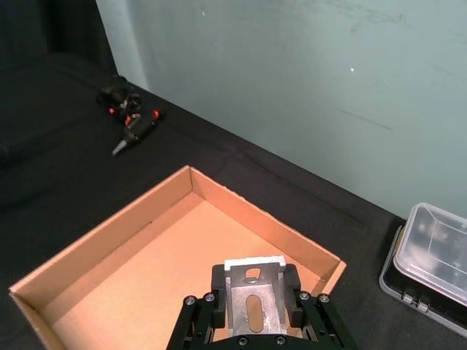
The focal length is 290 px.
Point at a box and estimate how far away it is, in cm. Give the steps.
Pixel: (111, 292)
Opposite edges: (20, 309), (279, 222)
Span in the image = √((279 − 20)² + (309 − 222)²) = 273 px
True span ≈ 22.9 cm
Distance = focal length × true span ÷ span in the image = 290 × 22.9 ÷ 273 = 24.3 cm
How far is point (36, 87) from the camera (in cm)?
54.8
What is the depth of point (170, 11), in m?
0.79
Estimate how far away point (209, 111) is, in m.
0.91
